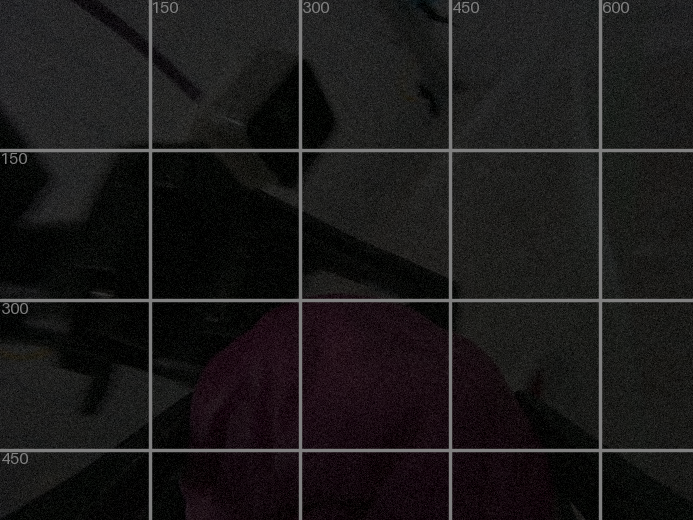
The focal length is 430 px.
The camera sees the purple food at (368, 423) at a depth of 6.4 centimeters.
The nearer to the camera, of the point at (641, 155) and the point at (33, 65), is the point at (641, 155).
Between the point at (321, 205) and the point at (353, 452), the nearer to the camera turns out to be the point at (353, 452).
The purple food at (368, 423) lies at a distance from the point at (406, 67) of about 80.9 centimeters.
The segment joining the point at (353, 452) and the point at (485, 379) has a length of 2.8 centimeters.
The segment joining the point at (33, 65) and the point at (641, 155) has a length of 70.4 centimeters.
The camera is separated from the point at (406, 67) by 77.2 centimeters.
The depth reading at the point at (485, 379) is 7.6 centimeters.
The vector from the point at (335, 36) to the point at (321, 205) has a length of 27.8 centimeters.
